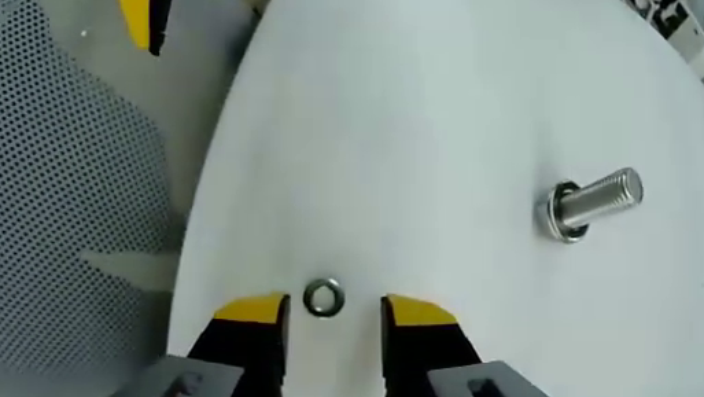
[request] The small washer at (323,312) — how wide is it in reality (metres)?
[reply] 0.019 metres
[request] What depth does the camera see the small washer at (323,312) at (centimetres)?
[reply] 12.4 centimetres
